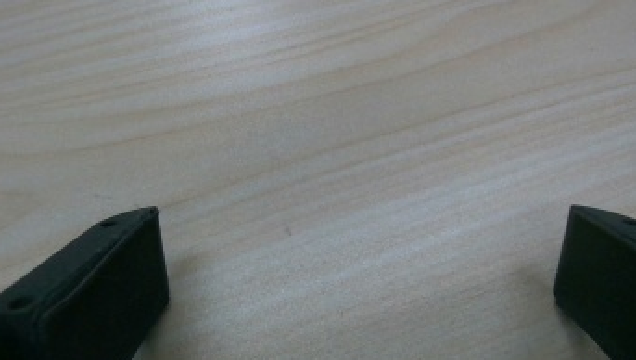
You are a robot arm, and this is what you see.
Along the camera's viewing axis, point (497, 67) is 13.1 cm out.
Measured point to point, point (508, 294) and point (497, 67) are 7.4 cm apart.
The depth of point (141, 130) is 12.1 cm.
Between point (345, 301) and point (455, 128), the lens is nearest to point (345, 301).
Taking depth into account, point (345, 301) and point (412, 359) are 2.0 cm apart.
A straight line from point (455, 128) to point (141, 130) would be 9.4 cm long.
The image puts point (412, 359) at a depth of 9.2 cm.
